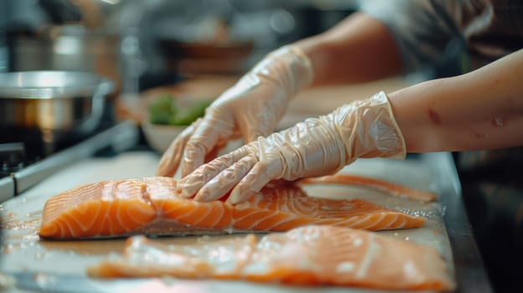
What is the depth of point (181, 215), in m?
0.93
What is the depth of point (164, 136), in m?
1.22
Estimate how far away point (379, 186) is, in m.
1.10
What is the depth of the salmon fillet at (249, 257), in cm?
83.4
